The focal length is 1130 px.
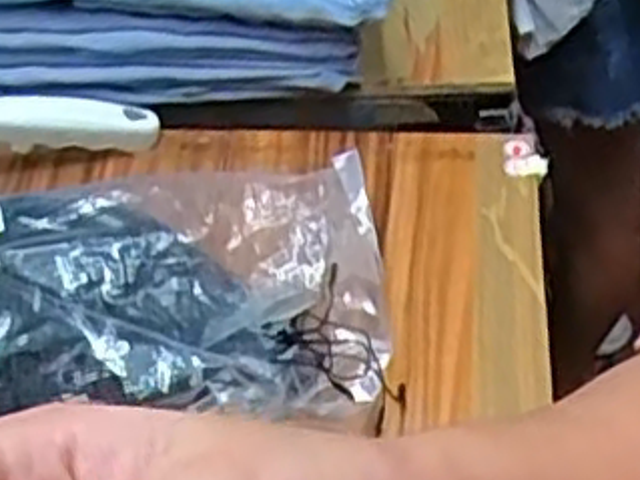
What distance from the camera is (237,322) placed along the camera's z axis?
49.7cm

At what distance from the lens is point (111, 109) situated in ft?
2.135

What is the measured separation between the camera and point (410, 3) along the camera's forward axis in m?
0.738

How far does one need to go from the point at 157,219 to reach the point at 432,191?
16.6 centimetres

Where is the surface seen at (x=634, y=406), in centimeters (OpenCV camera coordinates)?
(9.6, 5.1, 34.3)

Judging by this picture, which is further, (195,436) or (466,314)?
(466,314)

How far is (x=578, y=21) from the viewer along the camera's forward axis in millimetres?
992

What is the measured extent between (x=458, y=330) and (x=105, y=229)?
0.174 meters

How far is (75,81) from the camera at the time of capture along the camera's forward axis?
0.661 metres

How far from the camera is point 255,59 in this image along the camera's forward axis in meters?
0.646

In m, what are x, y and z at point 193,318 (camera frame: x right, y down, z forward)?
(-0.056, 0.035, 0.496)

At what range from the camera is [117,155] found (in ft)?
2.126

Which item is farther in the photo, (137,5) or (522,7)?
(522,7)

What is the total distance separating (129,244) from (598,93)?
2.243 feet

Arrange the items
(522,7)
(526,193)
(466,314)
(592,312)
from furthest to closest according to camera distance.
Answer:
(592,312) → (522,7) → (526,193) → (466,314)

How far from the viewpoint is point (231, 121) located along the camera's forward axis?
67.0cm

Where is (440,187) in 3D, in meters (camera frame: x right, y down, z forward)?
(0.066, -0.028, 0.620)

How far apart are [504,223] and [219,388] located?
0.201 m

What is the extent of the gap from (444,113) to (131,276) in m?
0.259

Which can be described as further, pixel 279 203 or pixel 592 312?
pixel 592 312

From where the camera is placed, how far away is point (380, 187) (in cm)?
63.0

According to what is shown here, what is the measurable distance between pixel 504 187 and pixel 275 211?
15.0 cm

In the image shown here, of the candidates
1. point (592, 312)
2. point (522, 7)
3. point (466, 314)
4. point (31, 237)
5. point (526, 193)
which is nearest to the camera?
point (31, 237)
